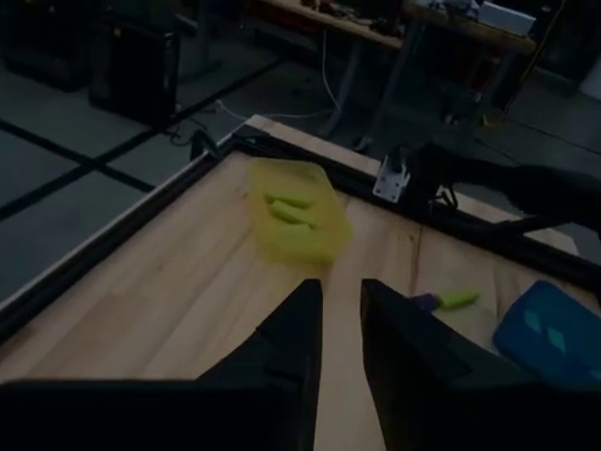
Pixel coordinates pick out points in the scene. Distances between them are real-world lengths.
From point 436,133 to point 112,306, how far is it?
329.0cm

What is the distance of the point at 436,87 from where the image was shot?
334.4 cm

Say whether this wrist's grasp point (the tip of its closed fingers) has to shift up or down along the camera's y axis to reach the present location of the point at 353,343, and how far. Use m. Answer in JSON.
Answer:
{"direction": "down", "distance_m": 0.127}

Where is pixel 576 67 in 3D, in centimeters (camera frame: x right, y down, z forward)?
(345.4, -198.0, 498.9)

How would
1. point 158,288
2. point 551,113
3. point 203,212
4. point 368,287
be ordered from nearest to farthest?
point 368,287 → point 158,288 → point 203,212 → point 551,113

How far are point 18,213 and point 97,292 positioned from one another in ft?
5.021

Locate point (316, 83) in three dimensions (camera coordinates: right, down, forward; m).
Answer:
(0.147, -1.315, 3.761)

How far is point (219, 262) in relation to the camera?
0.558 metres

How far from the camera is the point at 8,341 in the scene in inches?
15.83

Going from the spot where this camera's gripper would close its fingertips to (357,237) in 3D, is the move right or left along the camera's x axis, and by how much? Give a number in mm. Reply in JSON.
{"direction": "right", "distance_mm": 84}

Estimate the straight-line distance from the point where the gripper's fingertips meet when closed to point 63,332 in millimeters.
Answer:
417

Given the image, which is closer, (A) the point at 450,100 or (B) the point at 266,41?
(A) the point at 450,100

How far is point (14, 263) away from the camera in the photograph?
149.3cm

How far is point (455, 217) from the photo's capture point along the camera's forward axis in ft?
2.511

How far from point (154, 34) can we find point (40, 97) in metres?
0.838

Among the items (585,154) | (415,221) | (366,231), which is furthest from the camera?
(585,154)

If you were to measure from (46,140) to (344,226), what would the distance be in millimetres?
2101

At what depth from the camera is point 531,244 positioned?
2.506ft

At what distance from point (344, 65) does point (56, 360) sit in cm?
305.4

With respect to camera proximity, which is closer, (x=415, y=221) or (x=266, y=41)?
(x=415, y=221)

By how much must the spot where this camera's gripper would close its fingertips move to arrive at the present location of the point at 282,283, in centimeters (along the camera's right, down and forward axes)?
(-3.6, 5.9, 44.4)

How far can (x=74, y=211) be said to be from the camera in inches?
69.69

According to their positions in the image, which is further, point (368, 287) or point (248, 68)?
point (248, 68)

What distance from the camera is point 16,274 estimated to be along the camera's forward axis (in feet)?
4.785

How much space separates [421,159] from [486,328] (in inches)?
12.16

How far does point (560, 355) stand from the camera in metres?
0.511

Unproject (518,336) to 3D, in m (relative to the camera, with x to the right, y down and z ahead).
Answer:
(0.292, 0.148, 0.532)
